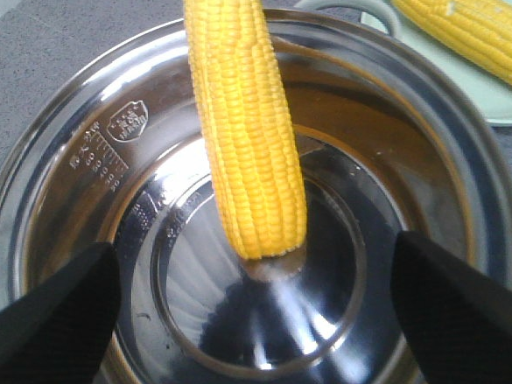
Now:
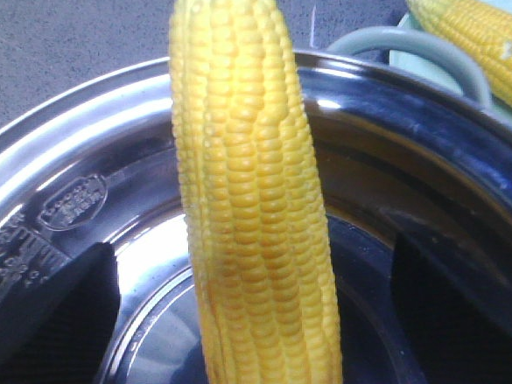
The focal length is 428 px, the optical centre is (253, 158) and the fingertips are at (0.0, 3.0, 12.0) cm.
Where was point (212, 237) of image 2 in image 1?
[215, 122]
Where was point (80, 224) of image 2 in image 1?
[132, 140]
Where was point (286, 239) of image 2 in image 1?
[260, 120]
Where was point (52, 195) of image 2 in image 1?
[114, 113]
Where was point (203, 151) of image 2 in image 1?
[206, 68]
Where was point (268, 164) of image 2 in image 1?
[245, 72]
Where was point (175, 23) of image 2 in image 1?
out of view
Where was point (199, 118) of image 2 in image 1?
[202, 47]
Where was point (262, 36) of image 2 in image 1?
out of view
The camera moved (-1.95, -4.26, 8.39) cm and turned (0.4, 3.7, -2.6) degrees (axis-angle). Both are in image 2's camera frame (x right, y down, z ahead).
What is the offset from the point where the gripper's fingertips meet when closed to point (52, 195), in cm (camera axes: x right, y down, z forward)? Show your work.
Match in image 1: (114, 113)
Lens distortion: small
Without the rotation = (114, 113) rotated by (-0.4, -3.7, 2.6) degrees = (85, 108)
Shift in y = 108 - 195 = -87 px
Pixels from centre = 108 - 158 = -50 px
Depth = (focal length * move down - pixels from centre * move ahead) / shift = (428 * (-4.26) - (-50) * 8.39) / (-87) = (-1823.28 - (-419.5)) / (-87) = -1403.78 / (-87) = 16.1 cm
Right of the camera = (x - centre x) * depth / focal length = (52 - 253) * 16.1 / 428 = -7.6 cm
Down from the camera = (y - centre y) * depth / focal length = (195 - 158) * 16.1 / 428 = 1.4 cm
From the fingertips = (right, down, depth) - fingertips = (-7.6, 1.4, 16.1) - (0.0, 3.0, 12.0) = (-7.6, -1.6, 4.1) cm
Would the fingertips close on that exact spot? no
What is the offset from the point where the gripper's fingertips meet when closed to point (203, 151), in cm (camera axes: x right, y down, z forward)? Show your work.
Match in image 1: (206, 68)
Lens distortion: small
Without the rotation = (206, 68) rotated by (-0.4, -3.7, 2.6) degrees = (182, 68)
Shift in y = 68 - 151 = -83 px
Pixels from centre = 68 - 158 = -90 px
Depth = (focal length * move down - pixels from centre * move ahead) / shift = (428 * (-4.26) - (-90) * 8.39) / (-83) = (-1823.28 - (-755.1)) / (-83) = -1068.18 / (-83) = 12.9 cm
Right of the camera = (x - centre x) * depth / focal length = (203 - 253) * 12.9 / 428 = -1.5 cm
Down from the camera = (y - centre y) * depth / focal length = (151 - 158) * 12.9 / 428 = -0.2 cm
From the fingertips = (right, down, depth) - fingertips = (-1.5, -0.2, 12.9) - (0.0, 3.0, 12.0) = (-1.5, -3.2, 0.9) cm
Would the fingertips close on that exact spot? no
